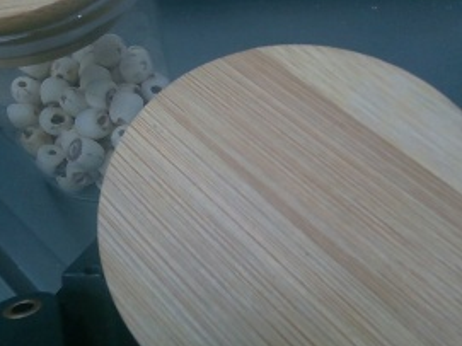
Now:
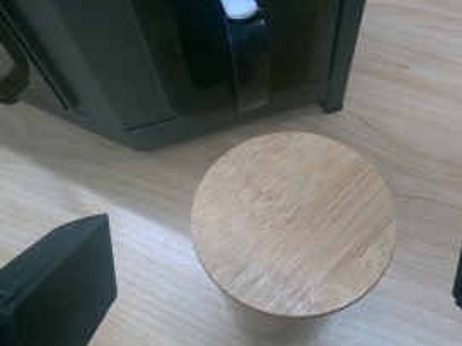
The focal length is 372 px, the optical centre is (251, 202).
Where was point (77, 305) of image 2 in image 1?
on the gripper
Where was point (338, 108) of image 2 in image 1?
out of view
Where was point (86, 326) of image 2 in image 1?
on the gripper
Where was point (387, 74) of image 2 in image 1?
out of view
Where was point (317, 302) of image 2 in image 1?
moved
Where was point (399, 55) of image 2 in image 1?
out of view
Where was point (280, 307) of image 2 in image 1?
moved
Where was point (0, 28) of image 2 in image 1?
out of view
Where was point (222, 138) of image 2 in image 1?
out of view
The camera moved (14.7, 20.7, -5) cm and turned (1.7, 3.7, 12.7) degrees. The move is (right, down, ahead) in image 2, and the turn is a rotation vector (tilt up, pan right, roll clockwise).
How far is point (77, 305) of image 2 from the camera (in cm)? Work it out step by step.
Match in image 1: it moves with the camera, so can't triangulate
Estimated depth ≈ 7.7 cm
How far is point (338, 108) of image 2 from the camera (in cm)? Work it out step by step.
Match in image 1: out of view, so can't triangulate
Estimated depth ≈ 23.4 cm
